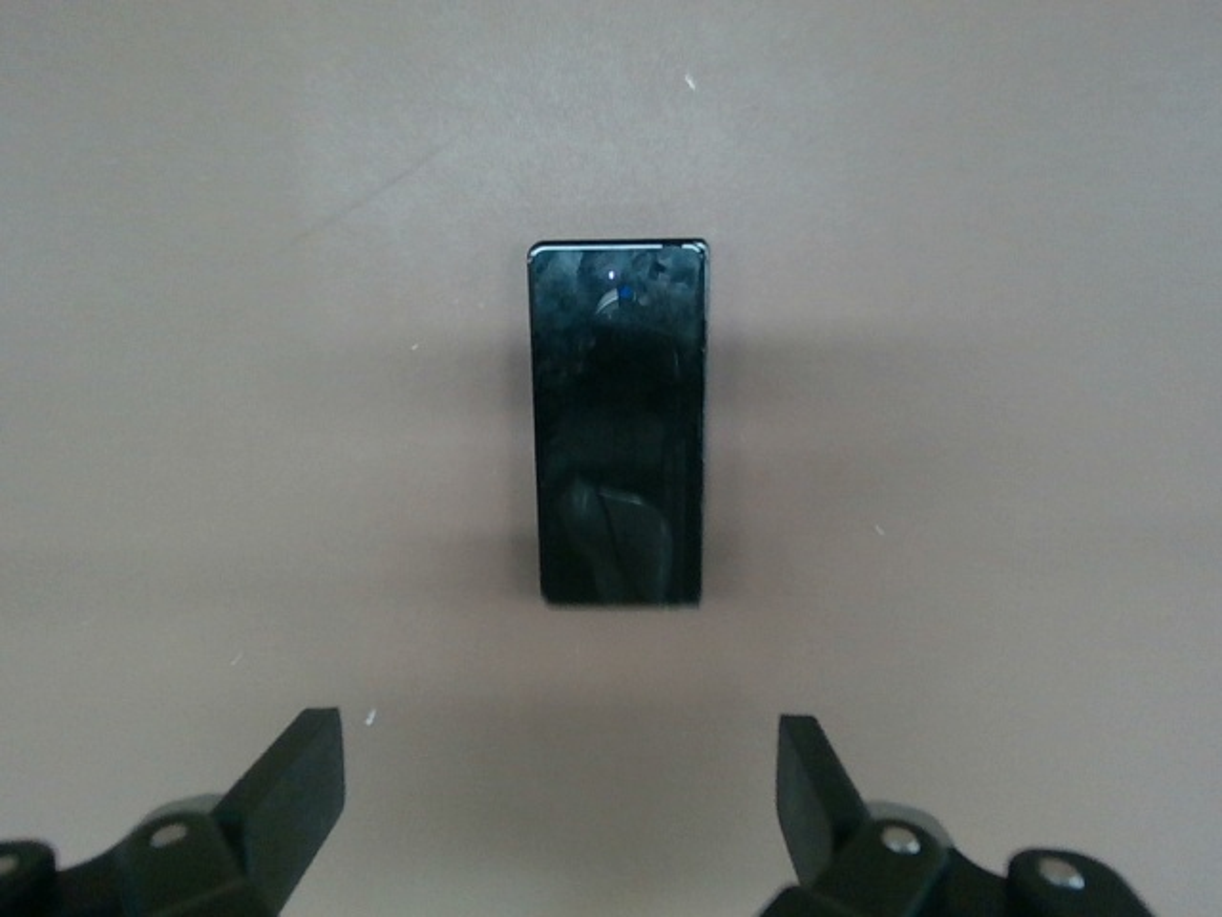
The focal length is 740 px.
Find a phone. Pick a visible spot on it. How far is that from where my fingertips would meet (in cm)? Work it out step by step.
Where the fingertips would meet: pixel (567, 730), depth ≈ 16.4 cm
Phone: pixel (617, 306), depth ≈ 29.3 cm
Forward = object depth - fingertip depth = 29.3 - 16.4 = 12.9 cm
Right of the fingertips ≈ 1.2 cm
Down from the fingertips ≈ -12.1 cm
Total distance = √(forward² + right² + down²) = √(12.9² + 1.2² + (-12.1)²) = 17.7 cm
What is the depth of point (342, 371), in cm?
31.6
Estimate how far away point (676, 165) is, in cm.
29.3
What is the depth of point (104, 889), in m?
0.100
